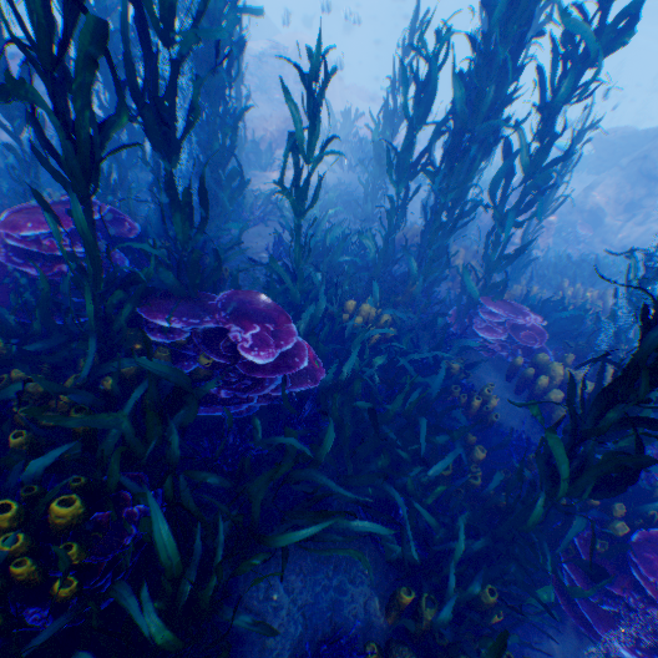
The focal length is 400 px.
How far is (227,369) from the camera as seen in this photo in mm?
4045

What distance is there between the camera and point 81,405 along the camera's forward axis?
3.38m

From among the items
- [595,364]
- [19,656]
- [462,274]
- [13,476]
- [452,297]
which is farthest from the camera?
[452,297]

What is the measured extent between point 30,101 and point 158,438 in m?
2.35

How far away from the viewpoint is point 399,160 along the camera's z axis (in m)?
6.30

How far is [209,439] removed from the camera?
385 cm

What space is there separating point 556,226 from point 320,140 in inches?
392

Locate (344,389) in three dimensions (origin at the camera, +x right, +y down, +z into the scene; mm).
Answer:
(215, 810, 5219)

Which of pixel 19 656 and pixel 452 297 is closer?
pixel 19 656

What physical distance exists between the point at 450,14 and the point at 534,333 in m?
96.2

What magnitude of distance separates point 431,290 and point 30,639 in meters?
6.83

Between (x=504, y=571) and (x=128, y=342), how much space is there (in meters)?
4.01

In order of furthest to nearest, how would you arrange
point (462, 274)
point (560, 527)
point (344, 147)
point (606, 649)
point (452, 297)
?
1. point (344, 147)
2. point (452, 297)
3. point (462, 274)
4. point (560, 527)
5. point (606, 649)

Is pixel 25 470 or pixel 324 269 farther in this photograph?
pixel 324 269

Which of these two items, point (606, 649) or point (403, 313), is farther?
point (403, 313)

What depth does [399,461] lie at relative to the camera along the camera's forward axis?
4444 mm

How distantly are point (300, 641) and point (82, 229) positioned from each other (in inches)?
135

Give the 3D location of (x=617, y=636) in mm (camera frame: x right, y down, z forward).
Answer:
(2768, 2946, 3549)

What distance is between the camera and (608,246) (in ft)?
45.7

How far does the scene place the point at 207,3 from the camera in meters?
3.25

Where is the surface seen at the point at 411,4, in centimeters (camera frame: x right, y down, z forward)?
(1580, -6077, 7815)

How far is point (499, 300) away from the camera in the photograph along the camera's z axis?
6784mm

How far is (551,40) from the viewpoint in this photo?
17.5 feet
